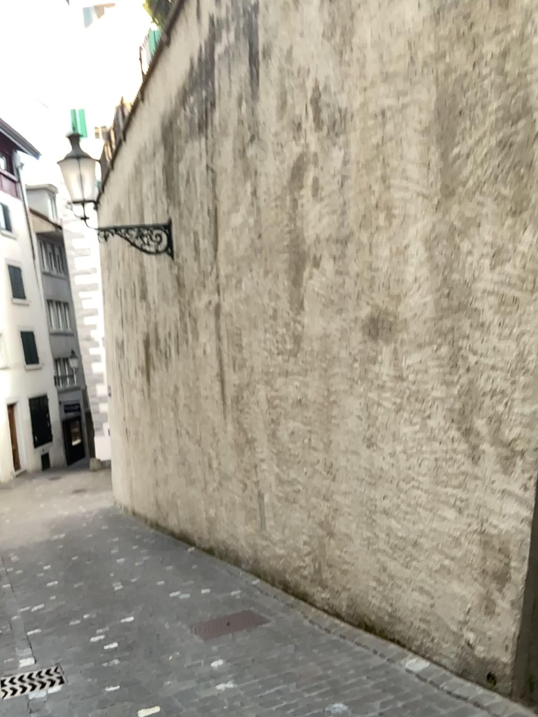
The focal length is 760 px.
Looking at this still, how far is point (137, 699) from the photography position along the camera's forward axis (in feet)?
12.5

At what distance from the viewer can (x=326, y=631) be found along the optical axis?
4.59 metres

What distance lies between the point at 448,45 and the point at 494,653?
2.50 meters

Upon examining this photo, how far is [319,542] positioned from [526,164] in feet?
9.54

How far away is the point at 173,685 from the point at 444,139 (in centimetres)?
299

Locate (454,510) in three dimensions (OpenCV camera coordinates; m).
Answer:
(0.82, 0.67, 3.35)

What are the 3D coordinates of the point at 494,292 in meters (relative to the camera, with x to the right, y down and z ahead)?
(0.88, -0.26, 3.01)

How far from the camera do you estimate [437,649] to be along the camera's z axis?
3.52 metres

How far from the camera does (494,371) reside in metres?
3.03

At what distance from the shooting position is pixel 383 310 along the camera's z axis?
3876mm

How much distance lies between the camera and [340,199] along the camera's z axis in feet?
14.1

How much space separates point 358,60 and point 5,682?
398cm

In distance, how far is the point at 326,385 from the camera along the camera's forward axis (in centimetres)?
462

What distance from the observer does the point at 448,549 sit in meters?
3.42

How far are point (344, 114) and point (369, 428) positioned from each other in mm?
1717

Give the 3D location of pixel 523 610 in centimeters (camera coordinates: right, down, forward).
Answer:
(95, 94, 285)

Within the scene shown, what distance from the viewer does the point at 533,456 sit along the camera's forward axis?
2.78 meters

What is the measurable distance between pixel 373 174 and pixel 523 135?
3.88ft
